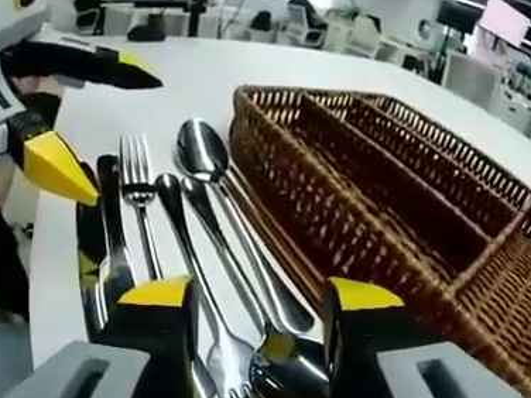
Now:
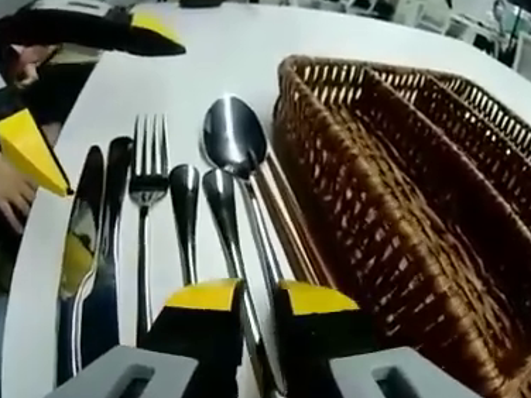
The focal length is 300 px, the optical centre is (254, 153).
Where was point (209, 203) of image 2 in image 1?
[191, 203]
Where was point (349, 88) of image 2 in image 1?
[289, 109]
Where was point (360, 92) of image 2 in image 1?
[299, 112]
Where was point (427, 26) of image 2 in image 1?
[356, 51]
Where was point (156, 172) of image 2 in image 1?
[142, 181]
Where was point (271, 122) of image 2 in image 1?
[228, 139]
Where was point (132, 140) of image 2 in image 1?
[116, 156]
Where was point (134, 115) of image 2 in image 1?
[117, 135]
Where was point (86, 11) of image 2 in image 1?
[79, 47]
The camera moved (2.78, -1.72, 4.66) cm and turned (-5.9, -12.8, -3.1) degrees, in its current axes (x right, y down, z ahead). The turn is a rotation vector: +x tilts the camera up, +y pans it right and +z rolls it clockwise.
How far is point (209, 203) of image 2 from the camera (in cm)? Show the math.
Same point in image 1: (191, 203)
Lens distortion: small
Without the rotation = (191, 203) rotated by (5.9, 12.8, 3.1) degrees = (258, 169)
Parallax in x = 258 - 209 = 49 px
Pixels from centre = 258 - 254 = 4 px
Depth = (focal length * move right - pixels from centre * move ahead) / parallax = (300 * 2.78 - 4 * 4.66) / 49 = (834 - 18.64) / 49 = 815.36 / 49 = 16.6 cm
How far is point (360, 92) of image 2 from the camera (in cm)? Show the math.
Same point in image 1: (299, 112)
Lens distortion: too large to triangulate
Depth ≈ 26.4 cm
